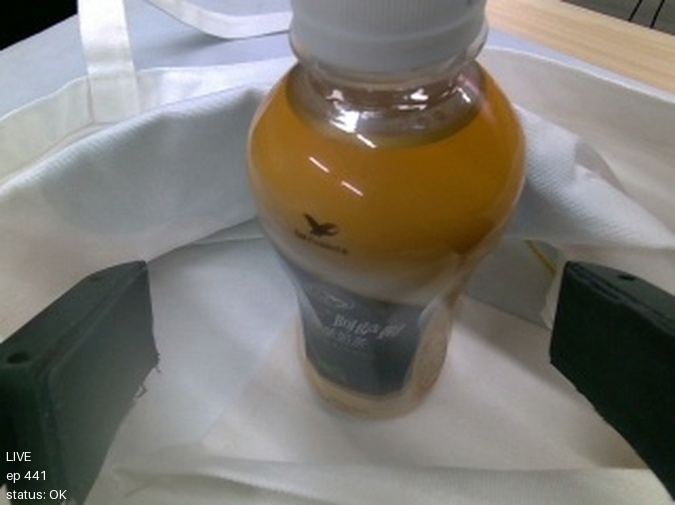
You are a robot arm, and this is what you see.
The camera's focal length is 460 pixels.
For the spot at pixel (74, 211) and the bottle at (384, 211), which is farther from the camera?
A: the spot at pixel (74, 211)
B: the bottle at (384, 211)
A
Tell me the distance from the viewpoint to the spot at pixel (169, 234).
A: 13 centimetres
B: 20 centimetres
B
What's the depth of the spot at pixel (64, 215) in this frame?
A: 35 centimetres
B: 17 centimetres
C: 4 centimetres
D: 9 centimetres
B
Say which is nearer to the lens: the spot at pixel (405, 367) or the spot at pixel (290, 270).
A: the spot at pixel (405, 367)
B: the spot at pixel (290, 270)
B
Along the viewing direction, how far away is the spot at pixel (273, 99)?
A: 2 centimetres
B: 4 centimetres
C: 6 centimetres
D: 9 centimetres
D
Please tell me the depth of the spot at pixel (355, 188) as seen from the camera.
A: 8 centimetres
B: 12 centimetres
A
